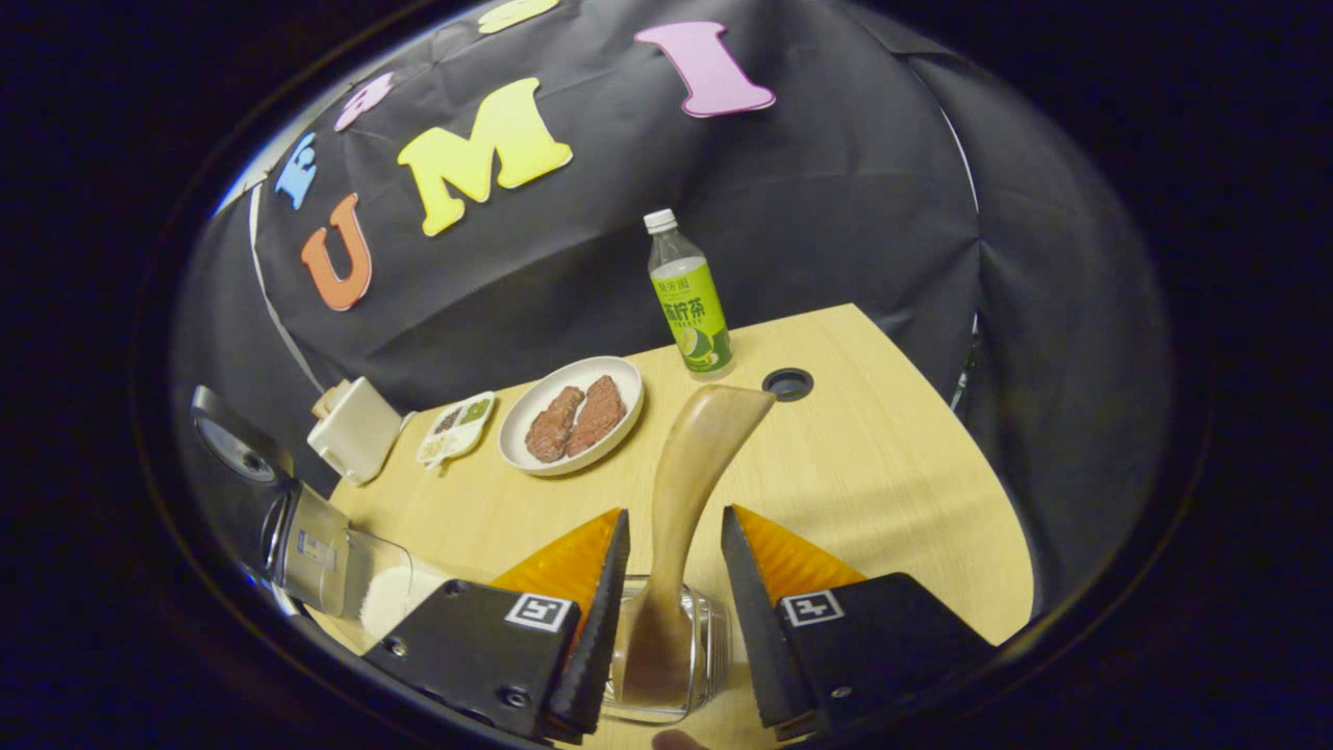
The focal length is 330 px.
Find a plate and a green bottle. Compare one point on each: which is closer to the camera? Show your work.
Plate: pixel (576, 376), depth ~ 46.6 cm
Green bottle: pixel (678, 264), depth ~ 30.8 cm
Depths: 30.8 < 46.6
Answer: green bottle
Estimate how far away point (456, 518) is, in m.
0.321
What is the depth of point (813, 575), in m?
0.082
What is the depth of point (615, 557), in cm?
10.3
